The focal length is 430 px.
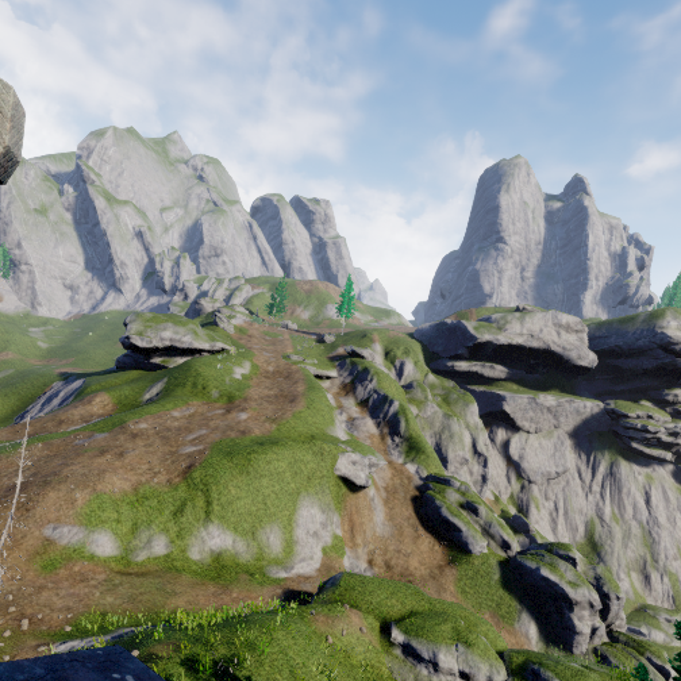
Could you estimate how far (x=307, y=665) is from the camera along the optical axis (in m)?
15.0

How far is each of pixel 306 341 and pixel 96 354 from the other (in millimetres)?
37877

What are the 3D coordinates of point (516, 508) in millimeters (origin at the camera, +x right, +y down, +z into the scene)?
(24608, 23866, 60546)

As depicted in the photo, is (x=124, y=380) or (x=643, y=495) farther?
(x=643, y=495)

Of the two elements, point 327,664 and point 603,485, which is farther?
point 603,485

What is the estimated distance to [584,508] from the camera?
62425mm

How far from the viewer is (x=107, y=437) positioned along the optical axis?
1279 inches

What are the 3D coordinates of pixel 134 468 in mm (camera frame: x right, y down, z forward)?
(-14330, 8927, 28638)

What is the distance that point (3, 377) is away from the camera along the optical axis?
63.4m

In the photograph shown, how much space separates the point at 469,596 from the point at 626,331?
56.2 meters

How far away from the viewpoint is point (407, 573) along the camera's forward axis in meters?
31.4

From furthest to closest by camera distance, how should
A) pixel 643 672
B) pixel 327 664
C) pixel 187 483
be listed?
pixel 187 483 → pixel 327 664 → pixel 643 672

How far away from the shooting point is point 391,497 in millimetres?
37872

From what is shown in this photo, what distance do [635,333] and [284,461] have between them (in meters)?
62.5

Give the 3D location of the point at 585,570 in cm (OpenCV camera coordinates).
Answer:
(1770, 1682, 3119)

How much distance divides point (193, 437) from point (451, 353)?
1842 inches

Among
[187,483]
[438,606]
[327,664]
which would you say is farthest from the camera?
[187,483]

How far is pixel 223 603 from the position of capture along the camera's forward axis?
21.6 meters

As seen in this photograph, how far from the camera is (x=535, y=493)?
203 feet

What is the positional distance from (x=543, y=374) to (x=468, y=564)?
47294 millimetres

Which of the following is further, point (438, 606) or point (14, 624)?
point (438, 606)

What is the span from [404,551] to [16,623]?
25501mm

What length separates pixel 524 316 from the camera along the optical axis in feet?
232
